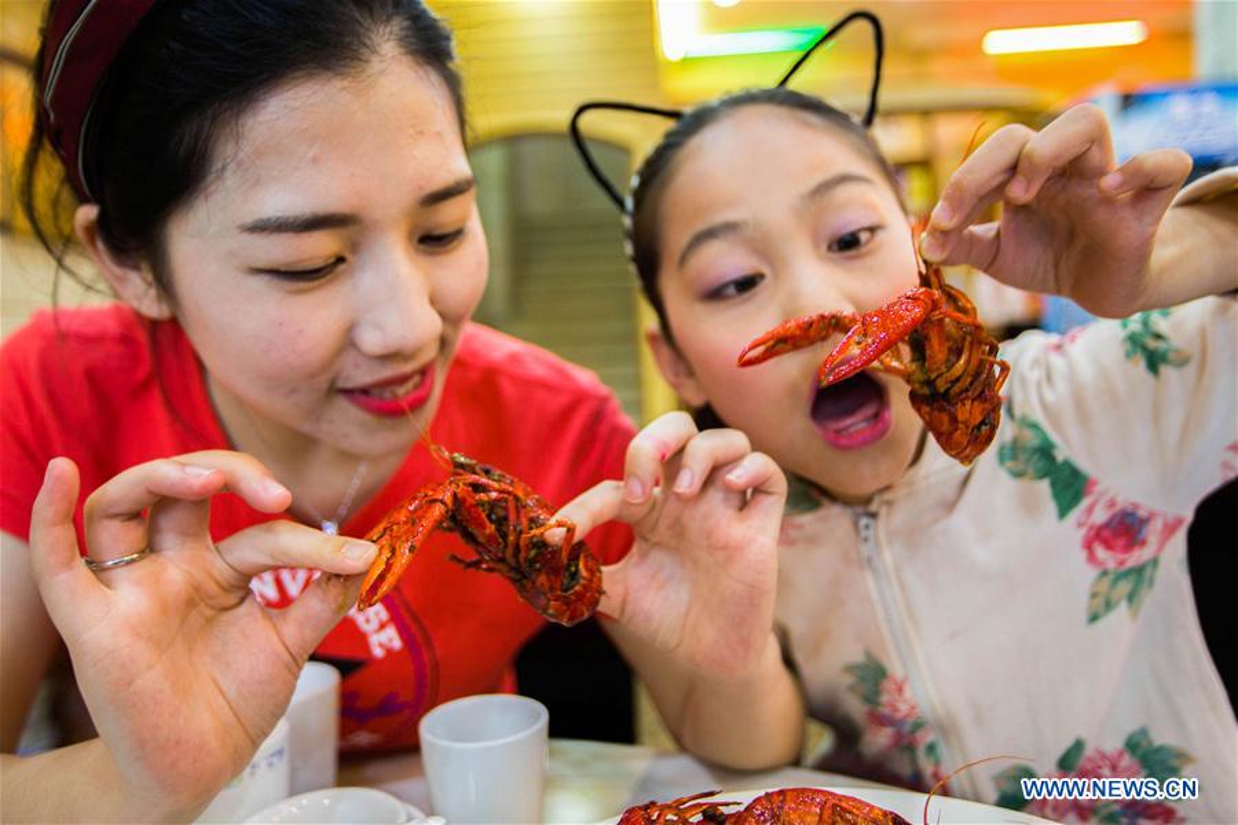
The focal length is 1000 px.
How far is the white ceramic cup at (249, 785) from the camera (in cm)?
44.0
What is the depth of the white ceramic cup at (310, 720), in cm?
49.7
